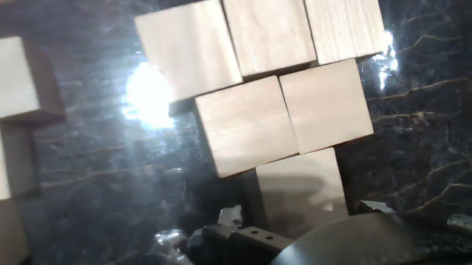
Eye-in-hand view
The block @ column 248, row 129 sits 23.2 centimetres from the camera.
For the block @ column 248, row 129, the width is 5.9 centimetres.
